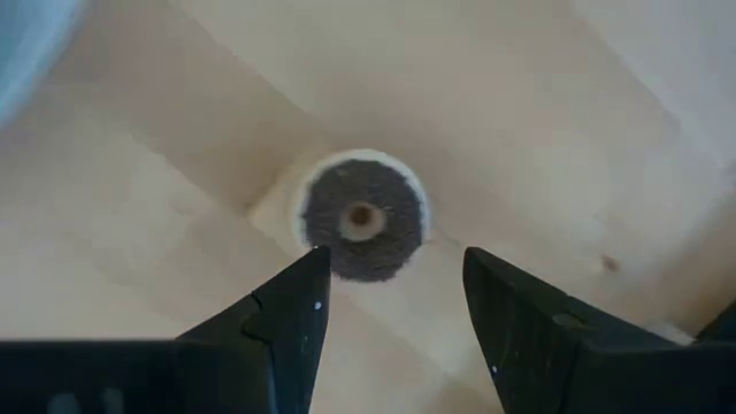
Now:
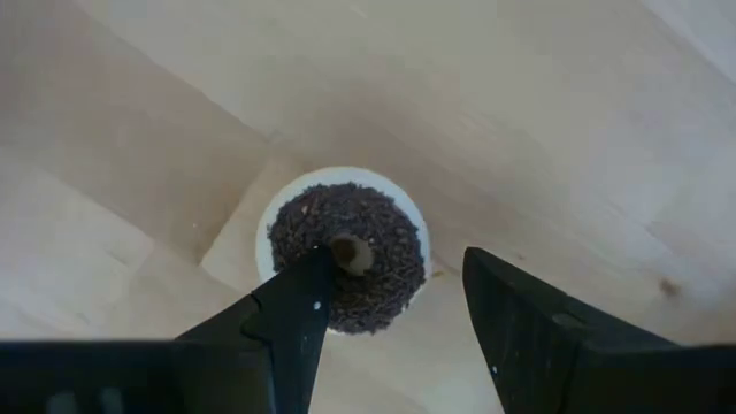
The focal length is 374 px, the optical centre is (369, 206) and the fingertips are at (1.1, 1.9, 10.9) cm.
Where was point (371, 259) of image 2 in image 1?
[383, 223]
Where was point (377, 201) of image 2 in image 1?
[393, 179]
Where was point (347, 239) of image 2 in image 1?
[365, 207]
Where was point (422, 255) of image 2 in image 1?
[422, 224]
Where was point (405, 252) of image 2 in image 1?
[409, 220]
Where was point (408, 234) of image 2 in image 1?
[413, 206]
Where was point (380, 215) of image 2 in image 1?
[393, 189]
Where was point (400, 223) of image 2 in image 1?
[408, 197]
